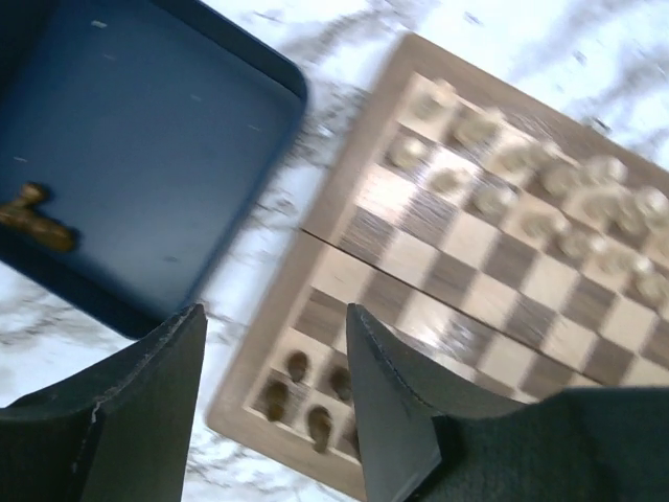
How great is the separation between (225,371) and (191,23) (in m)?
0.237

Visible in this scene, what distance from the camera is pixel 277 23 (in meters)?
0.306

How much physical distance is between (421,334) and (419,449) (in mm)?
241

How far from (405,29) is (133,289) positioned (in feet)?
0.848

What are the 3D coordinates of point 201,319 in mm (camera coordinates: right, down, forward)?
(-40, 21, 133)

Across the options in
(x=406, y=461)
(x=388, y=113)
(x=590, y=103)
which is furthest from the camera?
(x=590, y=103)

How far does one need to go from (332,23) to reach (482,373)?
25.6 cm

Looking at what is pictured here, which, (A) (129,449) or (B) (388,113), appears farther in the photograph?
(B) (388,113)

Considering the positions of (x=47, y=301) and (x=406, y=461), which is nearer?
(x=406, y=461)

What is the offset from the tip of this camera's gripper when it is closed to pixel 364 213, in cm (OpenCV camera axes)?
(3.8, -4.4, 14.4)

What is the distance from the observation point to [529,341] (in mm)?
307

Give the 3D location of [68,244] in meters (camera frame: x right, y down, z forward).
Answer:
(-0.176, -0.005, 0.284)

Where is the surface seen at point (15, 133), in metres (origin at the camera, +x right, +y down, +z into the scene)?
(-0.216, -0.080, 0.288)

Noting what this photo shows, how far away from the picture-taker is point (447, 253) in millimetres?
299

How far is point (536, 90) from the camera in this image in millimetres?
327

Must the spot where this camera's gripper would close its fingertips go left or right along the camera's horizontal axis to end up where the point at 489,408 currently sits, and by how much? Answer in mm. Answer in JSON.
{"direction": "right", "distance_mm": 43}

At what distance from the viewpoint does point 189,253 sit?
1.000ft

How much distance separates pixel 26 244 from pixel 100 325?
72 millimetres

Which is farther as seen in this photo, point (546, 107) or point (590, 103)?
point (590, 103)

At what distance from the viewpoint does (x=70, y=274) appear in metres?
0.280

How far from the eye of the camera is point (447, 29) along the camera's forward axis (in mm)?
319

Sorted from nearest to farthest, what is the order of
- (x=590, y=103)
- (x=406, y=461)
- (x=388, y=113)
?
(x=406, y=461), (x=388, y=113), (x=590, y=103)

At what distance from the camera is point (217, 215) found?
30.6cm

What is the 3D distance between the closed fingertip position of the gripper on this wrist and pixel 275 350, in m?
0.150

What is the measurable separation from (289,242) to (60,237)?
0.151 m

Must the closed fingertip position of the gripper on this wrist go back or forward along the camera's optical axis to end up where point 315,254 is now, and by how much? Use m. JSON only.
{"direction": "forward", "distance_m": 0.142}

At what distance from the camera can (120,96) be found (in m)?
0.295
